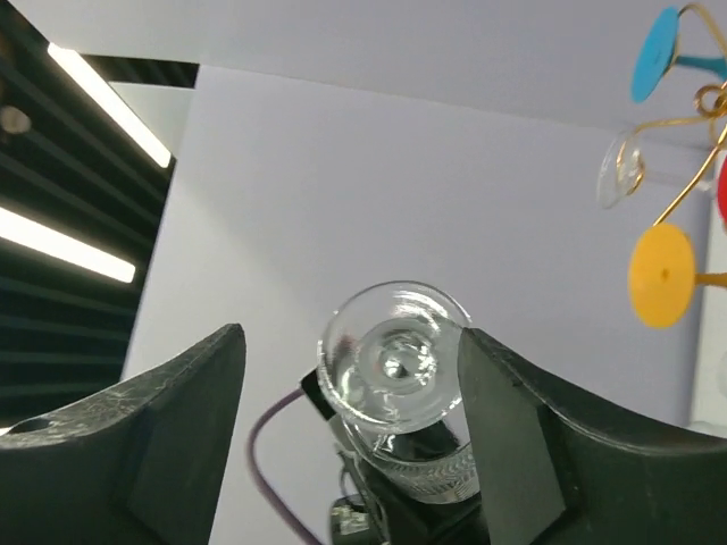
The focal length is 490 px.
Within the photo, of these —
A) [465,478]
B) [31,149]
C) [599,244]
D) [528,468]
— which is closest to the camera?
[528,468]

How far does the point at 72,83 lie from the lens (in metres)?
2.10

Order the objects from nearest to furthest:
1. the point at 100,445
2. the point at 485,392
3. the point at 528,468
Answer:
the point at 100,445 < the point at 528,468 < the point at 485,392

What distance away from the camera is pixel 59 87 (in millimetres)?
2031

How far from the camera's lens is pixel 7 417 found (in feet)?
7.12

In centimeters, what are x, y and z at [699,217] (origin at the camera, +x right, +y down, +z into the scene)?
(58.1, -9.5, 84.8)

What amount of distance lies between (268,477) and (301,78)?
68.6 cm

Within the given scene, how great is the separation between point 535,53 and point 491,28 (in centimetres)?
8.3

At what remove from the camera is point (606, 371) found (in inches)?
31.87

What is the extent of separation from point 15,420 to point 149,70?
1.70m

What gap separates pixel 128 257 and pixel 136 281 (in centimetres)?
20.8

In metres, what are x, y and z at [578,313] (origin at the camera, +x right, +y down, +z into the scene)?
(0.360, 0.069, 0.825)

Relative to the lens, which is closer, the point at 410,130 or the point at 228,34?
the point at 228,34

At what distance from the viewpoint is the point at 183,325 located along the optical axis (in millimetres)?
827

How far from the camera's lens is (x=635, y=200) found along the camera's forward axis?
85.6 cm

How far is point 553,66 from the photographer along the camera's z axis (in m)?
0.74

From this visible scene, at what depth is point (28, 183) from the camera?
1.99 metres

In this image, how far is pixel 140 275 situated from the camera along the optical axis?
3.02 m

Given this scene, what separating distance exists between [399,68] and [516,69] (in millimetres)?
185

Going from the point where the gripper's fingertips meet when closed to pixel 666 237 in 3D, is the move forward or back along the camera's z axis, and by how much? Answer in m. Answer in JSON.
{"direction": "forward", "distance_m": 0.197}

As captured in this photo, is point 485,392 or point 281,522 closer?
point 485,392

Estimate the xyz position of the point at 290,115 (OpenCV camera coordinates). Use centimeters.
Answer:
(-13.2, -28.3, 88.6)

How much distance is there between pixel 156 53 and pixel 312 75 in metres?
0.29

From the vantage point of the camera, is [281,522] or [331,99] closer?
[281,522]

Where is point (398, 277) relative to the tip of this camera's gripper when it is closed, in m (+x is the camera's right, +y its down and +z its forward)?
(0.063, -0.009, 0.687)

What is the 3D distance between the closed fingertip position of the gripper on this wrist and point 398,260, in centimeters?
69.6

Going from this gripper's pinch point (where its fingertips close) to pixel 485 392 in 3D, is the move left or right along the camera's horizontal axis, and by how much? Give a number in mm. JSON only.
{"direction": "right", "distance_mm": 33}
